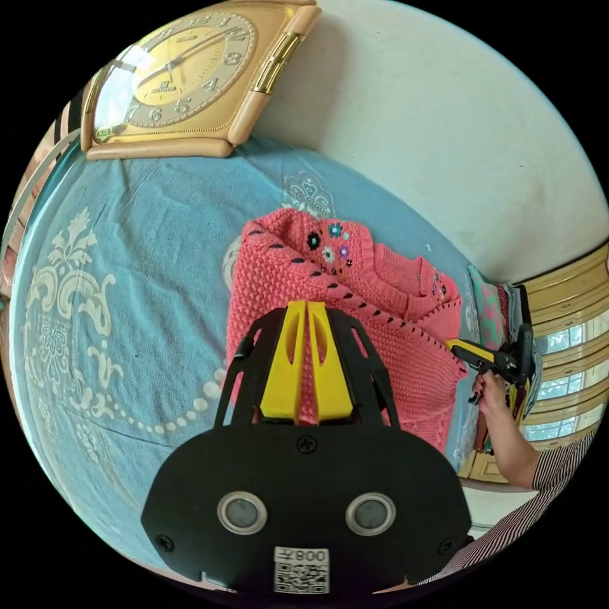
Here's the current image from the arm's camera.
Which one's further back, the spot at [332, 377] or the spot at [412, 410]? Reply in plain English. the spot at [412, 410]
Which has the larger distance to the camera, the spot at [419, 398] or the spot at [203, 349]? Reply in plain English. It would be the spot at [419, 398].
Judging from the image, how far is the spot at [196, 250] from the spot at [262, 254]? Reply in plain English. The distance is about 8 centimetres.
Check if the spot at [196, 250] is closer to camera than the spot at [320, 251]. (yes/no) Yes
